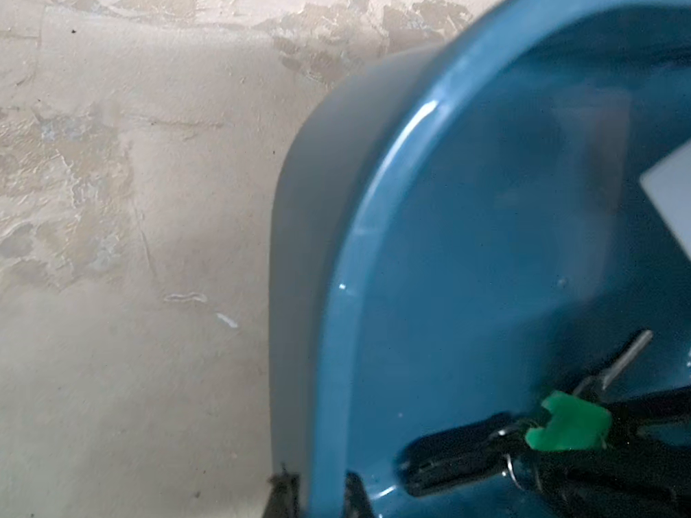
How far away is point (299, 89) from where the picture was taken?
22.9cm

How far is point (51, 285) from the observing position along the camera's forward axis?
0.175 meters

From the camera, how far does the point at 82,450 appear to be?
0.527 feet

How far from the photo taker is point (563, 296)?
0.579 feet

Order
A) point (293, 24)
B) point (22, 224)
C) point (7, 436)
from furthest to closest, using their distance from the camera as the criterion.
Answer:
1. point (293, 24)
2. point (22, 224)
3. point (7, 436)

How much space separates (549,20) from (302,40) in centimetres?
20.1

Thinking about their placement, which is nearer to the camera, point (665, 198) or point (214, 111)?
point (665, 198)

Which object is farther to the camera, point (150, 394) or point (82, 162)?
point (82, 162)

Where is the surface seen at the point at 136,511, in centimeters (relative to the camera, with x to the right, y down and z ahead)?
(-7.2, 8.1, 15.9)

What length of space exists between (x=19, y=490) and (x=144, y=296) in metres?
0.072

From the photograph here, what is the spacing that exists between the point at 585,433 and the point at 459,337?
0.220 ft

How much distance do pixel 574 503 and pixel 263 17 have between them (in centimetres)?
24.5

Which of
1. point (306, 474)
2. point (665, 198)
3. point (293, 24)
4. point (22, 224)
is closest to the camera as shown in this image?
point (306, 474)

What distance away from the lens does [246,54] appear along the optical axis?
22.9 cm

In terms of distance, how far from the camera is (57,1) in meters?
0.214

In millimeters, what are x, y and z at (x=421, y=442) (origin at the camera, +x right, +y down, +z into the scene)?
(27, 61, 171)

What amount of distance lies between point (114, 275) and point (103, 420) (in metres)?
0.051

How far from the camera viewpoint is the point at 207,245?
19.3 centimetres

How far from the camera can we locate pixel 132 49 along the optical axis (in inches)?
8.46

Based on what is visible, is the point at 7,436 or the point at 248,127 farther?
the point at 248,127

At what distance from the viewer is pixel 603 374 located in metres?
0.192

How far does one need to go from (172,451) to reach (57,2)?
0.204 m

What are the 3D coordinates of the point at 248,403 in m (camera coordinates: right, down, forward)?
(-0.038, 0.051, 0.178)
